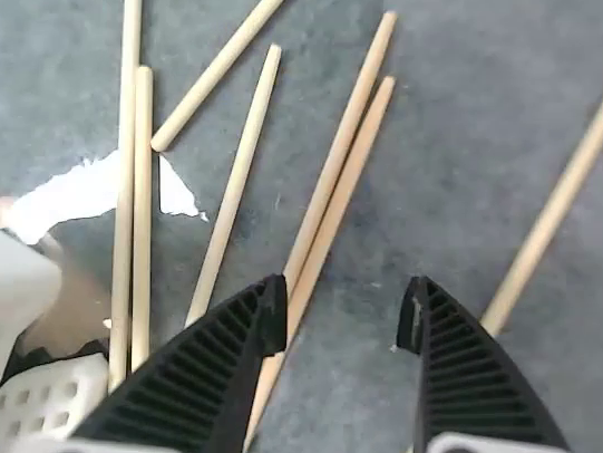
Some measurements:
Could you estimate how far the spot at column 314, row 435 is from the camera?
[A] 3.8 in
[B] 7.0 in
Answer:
B
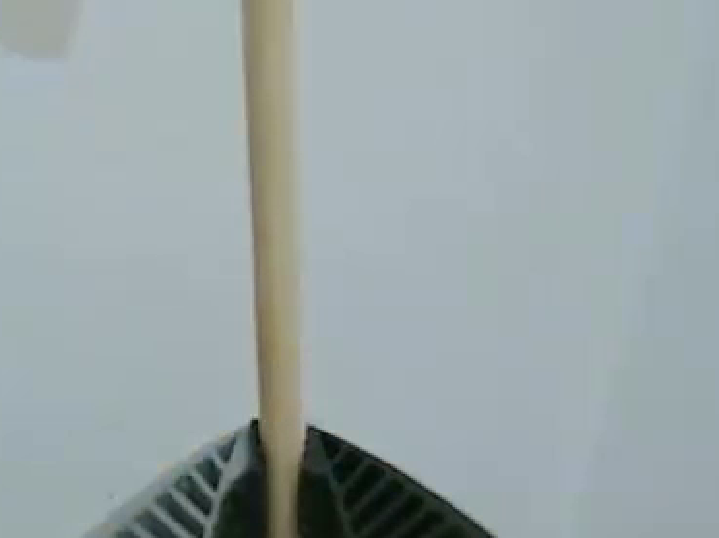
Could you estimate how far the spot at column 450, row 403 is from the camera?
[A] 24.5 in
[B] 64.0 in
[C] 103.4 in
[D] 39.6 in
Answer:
A
